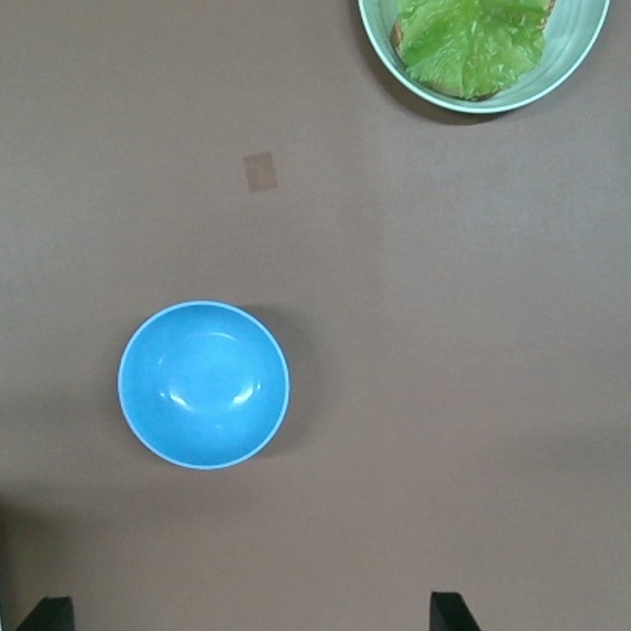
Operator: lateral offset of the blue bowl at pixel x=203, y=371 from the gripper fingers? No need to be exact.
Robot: Something like 7 cm left.
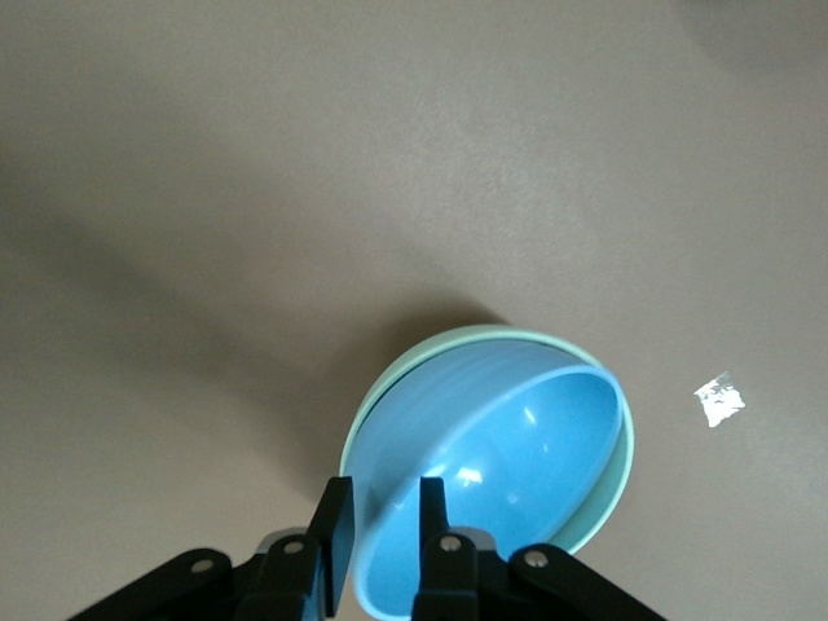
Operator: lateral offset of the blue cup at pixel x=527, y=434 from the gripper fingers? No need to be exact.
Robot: Something like 6 cm right.
